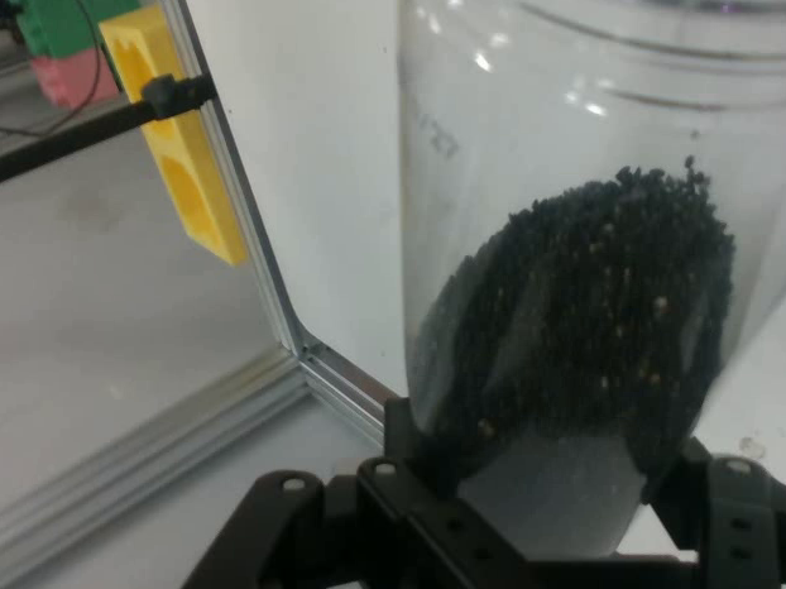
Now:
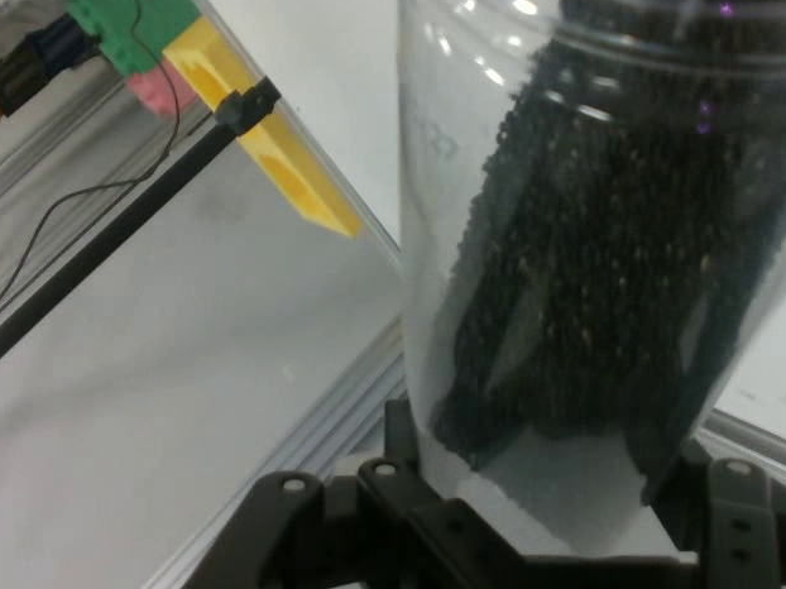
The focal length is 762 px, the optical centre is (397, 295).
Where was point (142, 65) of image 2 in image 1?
[54, 49]
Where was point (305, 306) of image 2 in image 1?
[155, 328]
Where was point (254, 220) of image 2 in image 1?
[126, 231]
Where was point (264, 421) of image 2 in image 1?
[72, 434]
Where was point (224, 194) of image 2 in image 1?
[101, 196]
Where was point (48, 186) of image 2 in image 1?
out of view
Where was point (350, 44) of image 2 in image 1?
[313, 54]
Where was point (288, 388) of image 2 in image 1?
[111, 406]
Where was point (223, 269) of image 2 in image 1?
[76, 269]
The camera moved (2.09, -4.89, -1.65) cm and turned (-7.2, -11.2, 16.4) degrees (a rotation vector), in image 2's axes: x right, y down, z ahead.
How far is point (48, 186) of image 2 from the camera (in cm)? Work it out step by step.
Same point in image 1: out of view, so can't triangulate
Depth by eye ≈ 245.3 cm
